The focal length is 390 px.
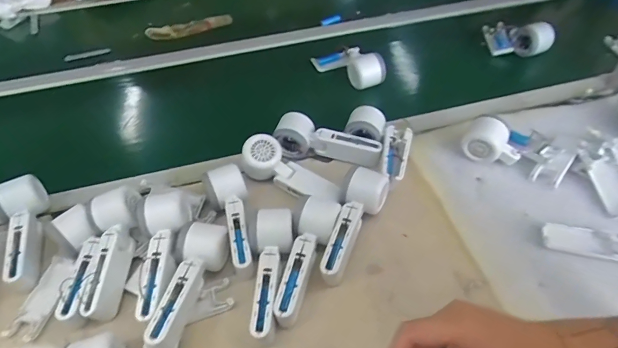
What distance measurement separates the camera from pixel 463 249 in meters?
0.516

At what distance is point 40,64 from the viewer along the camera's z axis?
1.055 metres

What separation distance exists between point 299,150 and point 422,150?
19.5cm

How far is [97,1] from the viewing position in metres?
1.027

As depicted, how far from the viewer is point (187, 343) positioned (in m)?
0.446

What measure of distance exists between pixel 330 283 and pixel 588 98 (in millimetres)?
569

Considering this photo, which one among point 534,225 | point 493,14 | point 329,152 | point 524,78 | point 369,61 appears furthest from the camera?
point 493,14

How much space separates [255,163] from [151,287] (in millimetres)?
215

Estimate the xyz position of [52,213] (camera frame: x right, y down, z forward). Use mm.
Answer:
(-378, 58, 574)

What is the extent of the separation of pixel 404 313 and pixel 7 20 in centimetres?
113.6

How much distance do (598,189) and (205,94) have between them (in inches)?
32.88

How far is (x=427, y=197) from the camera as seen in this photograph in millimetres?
566

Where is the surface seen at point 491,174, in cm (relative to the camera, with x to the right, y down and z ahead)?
(27.4, 0.1, 58.7)

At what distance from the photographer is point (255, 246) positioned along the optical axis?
50.1 centimetres

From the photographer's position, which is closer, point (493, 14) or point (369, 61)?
point (369, 61)

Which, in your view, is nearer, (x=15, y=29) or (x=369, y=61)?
(x=369, y=61)

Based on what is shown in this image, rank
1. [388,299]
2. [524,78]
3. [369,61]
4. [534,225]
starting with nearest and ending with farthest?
1. [388,299]
2. [534,225]
3. [369,61]
4. [524,78]

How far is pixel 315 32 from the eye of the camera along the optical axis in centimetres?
90.4

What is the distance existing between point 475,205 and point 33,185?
2.059 feet

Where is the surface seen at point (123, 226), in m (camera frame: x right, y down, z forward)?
(-0.241, 0.068, 0.506)

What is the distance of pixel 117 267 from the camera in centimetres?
48.4

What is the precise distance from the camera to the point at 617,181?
54.8 cm

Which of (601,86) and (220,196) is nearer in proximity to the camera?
(220,196)
